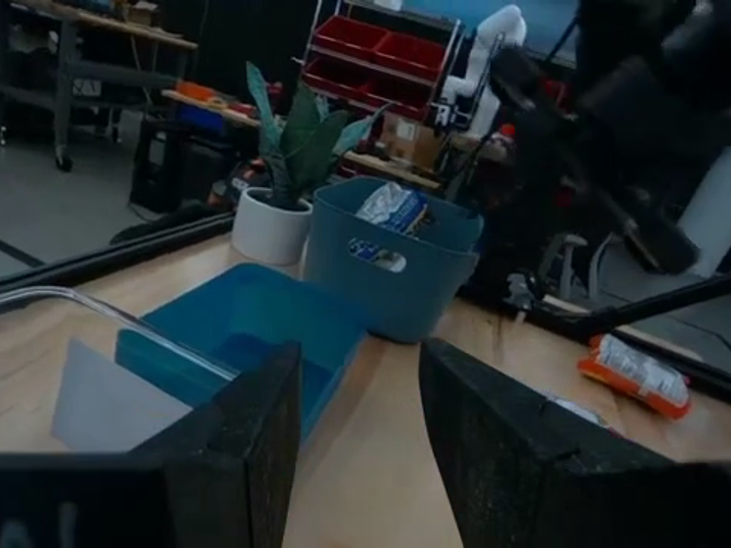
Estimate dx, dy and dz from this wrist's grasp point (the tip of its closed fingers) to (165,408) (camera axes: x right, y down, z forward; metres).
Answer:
(-0.099, 0.046, 0.123)

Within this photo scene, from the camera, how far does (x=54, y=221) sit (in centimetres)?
261.8

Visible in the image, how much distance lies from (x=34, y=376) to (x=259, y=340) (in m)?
0.19

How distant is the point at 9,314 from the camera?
36.0 centimetres

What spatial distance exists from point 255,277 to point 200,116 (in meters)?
3.14

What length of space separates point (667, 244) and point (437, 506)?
22.3 cm

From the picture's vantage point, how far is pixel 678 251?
1.031 ft

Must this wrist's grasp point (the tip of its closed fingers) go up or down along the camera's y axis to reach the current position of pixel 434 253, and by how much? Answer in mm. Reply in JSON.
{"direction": "up", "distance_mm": 40}

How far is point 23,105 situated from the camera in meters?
3.54

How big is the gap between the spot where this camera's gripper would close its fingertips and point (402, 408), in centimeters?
33.8

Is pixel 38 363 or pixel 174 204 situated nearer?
pixel 38 363

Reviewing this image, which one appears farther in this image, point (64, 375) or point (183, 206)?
point (183, 206)

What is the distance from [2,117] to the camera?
3.42 m

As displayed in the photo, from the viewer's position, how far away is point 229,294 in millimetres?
419

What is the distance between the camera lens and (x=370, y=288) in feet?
1.69

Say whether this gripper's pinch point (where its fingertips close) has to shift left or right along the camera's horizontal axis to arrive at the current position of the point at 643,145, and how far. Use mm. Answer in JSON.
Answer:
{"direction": "right", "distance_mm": 169}

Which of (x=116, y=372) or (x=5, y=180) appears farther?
(x=5, y=180)

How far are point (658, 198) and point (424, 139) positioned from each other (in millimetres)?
2875

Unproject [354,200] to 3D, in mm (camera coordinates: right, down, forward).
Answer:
(-16, -93, 625)

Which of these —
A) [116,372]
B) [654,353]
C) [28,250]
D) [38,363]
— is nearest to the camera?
[116,372]

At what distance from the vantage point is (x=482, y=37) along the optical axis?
2.53 metres

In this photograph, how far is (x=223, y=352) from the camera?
41.1 centimetres

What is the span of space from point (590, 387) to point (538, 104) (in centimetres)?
40.2

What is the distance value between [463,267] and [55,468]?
19.53 inches

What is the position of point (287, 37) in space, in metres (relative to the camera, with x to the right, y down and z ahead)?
(-0.748, -2.244, 4.622)

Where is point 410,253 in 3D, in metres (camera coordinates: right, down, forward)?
(0.043, -0.020, 0.494)

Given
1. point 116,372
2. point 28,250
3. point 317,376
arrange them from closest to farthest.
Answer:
point 116,372 → point 317,376 → point 28,250
